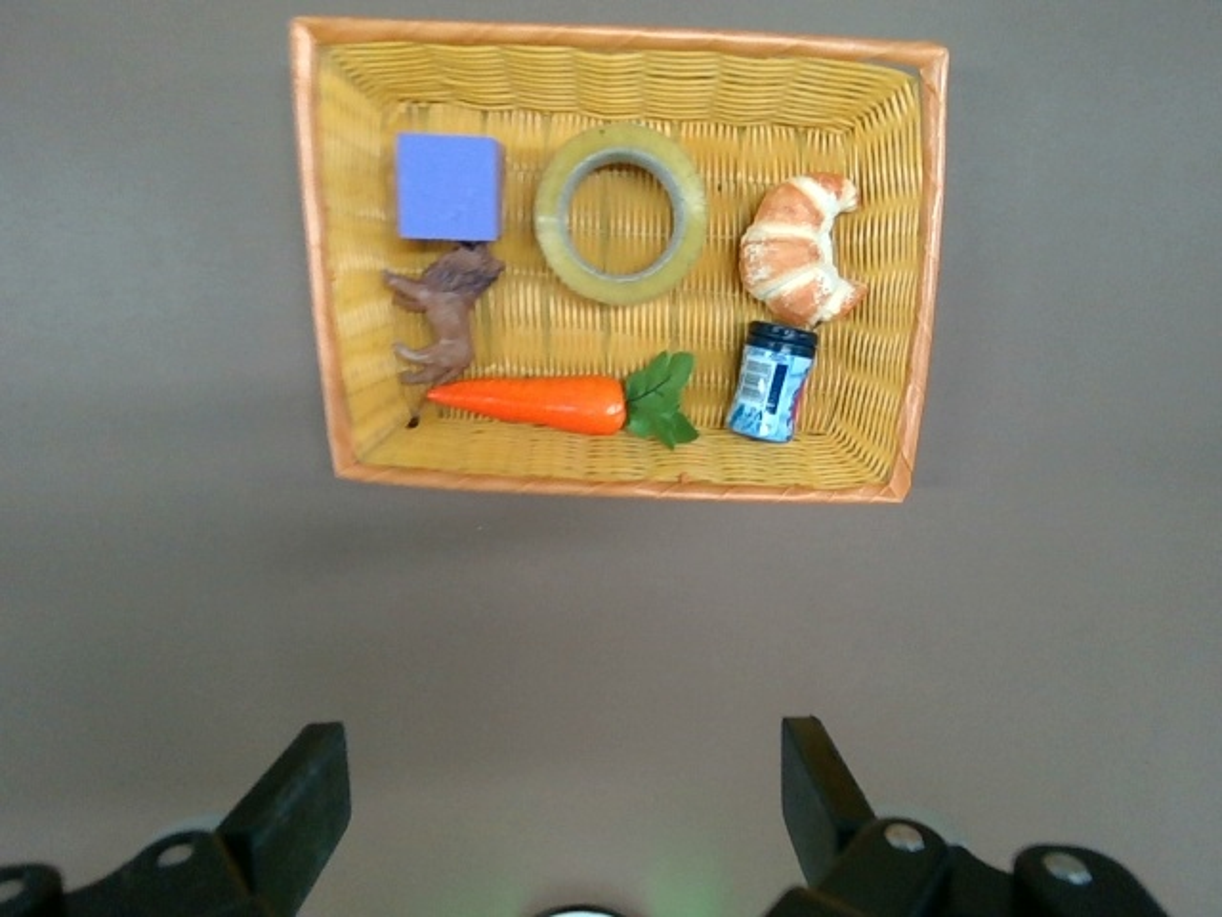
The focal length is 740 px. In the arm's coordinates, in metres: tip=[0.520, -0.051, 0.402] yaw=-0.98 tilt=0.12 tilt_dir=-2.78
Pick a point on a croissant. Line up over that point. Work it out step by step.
Croissant: at (787, 258)
Spot straight below the gripper: (608, 424)
Gap right in the image ≈ 0.118 m
Gap up in the image ≈ 0.111 m
Image right, in the arm's axes = (cos(yaw), sin(yaw)) = (cos(-0.98), sin(-0.98)) = (0.557, -0.830)
Image up, in the arm's axes = (-sin(yaw), cos(yaw)) = (0.830, 0.557)
Move = gap right × image right + gap up × image up = 0.118 × (0.557, -0.830) + 0.111 × (0.830, 0.557) = (0.158, -0.036) m
Goal = tip + move = (0.520, -0.051) + (0.158, -0.036) = (0.678, -0.087) m
Length of the move = √(0.158² + (-0.036)²) = 0.162 m
Lined up to begin with (within 0.02 m)? 0.162 ≥ 0.02, so no
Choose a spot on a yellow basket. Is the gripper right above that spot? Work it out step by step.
Yellow basket: at (766, 109)
Spot straight below the gripper: (608, 424)
Gap right in the image ≈ 0.105 m
Gap up in the image ≈ 0.207 m
Image right, in the arm's axes = (cos(yaw), sin(yaw)) = (cos(-0.98), sin(-0.98)) = (0.557, -0.830)
Image up, in the arm's axes = (-sin(yaw), cos(yaw)) = (0.830, 0.557)
Move = gap right × image right + gap up × image up = 0.105 × (0.557, -0.830) + 0.207 × (0.830, 0.557) = (0.230, 0.028) m
Goal = tip + move = (0.520, -0.051) + (0.230, 0.028) = (0.750, -0.023) m
Length of the move = √(0.230² + 0.028²) = 0.232 m
Lined up (within 0.02 m)? 0.232 ≥ 0.02, so no
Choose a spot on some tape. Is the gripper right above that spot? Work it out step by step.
Tape: at (617, 144)
Spot straight below the gripper: (608, 424)
Gap right in the image ≈ 0.007 m
Gap up in the image ≈ 0.182 m
Image right, in the arm's axes = (cos(yaw), sin(yaw)) = (cos(-0.98), sin(-0.98)) = (0.557, -0.830)
Image up, in the arm's axes = (-sin(yaw), cos(yaw)) = (0.830, 0.557)
Move = gap right × image right + gap up × image up = 0.007 × (0.557, -0.830) + 0.182 × (0.830, 0.557) = (0.155, 0.096) m
Goal = tip + move = (0.520, -0.051) + (0.155, 0.096) = (0.675, 0.045) m
Length of the move = √(0.155² + 0.096²) = 0.182 m
Lined up (within 0.02 m)? 0.182 ≥ 0.02, so no
